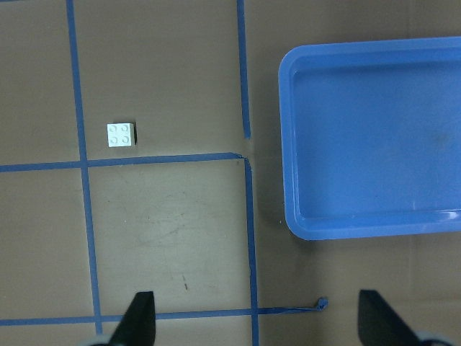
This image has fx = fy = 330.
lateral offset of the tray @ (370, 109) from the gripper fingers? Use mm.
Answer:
To line the gripper up with the tray @ (370, 109), it needs to move 184 mm right.
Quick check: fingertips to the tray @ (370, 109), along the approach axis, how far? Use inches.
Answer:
In the gripper's forward direction, the gap from the tips to the tray @ (370, 109) measures 13.3 in.
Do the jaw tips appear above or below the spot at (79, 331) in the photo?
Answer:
The jaw tips appear above the spot at (79, 331) in the photo.
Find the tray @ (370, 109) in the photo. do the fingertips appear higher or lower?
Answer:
In the photo, the fingertips appear lower than the tray @ (370, 109).
